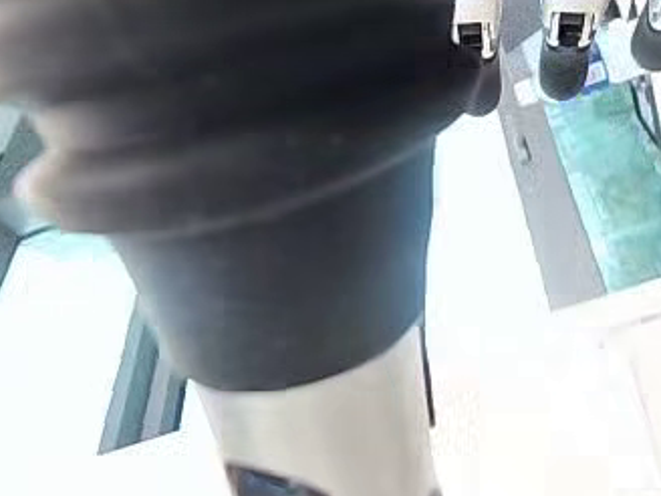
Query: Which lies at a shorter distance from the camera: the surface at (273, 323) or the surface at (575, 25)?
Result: The surface at (273, 323) is in front.
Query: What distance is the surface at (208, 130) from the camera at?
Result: Close to 55 mm.
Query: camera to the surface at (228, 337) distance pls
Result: It's roughly 64 mm from the lens.
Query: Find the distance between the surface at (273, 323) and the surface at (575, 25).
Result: ~137 mm
